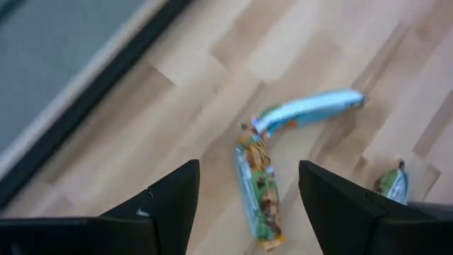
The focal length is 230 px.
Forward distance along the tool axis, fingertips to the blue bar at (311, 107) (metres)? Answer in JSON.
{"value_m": 0.14}
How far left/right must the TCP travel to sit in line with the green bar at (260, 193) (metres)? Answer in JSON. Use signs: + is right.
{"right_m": 0.02}
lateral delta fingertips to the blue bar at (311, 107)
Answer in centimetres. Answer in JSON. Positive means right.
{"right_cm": 8}
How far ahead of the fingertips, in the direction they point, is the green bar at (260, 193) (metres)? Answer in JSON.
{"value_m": 0.10}
